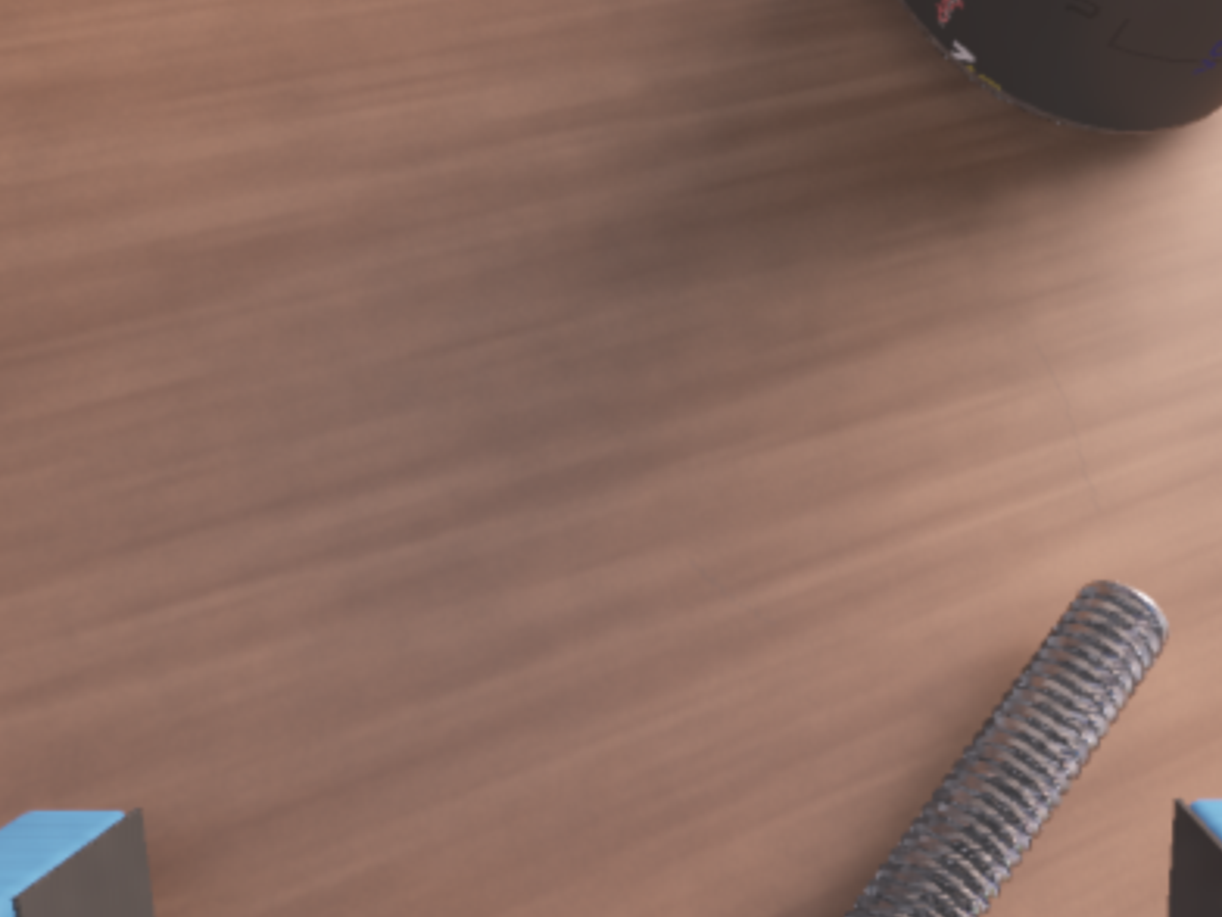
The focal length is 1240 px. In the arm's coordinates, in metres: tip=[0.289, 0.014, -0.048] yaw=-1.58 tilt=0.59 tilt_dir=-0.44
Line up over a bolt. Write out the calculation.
Bolt: at (989, 806)
Going straight down, the gripper lands at: (623, 907)
Gap right in the picture ≈ 0.036 m
Gap up in the picture ≈ 0.010 m
Picture right, in the arm's axes = (cos(yaw), sin(yaw)) = (cos(-1.58), sin(-1.58)) = (-0.009, -1.000)
Picture up, in the arm's axes = (-sin(yaw), cos(yaw)) = (1.000, -0.009)
Move = gap right × picture right + gap up × picture up = 0.036 × (-0.009, -1.000) + 0.010 × (1.000, -0.009) = (0.010, -0.036) m
New position = tip + move = (0.289, 0.014) + (0.010, -0.036) = (0.299, -0.022) m
Distance to move = √(0.010² + (-0.036)²) = 0.037 m
Lined up before the move (within 0.02 m)? 0.037 ≥ 0.02, so no
